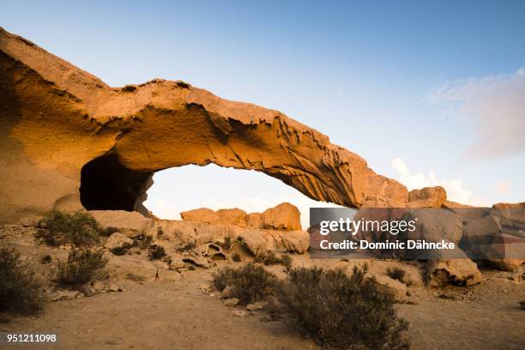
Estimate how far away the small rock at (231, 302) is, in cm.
598.8
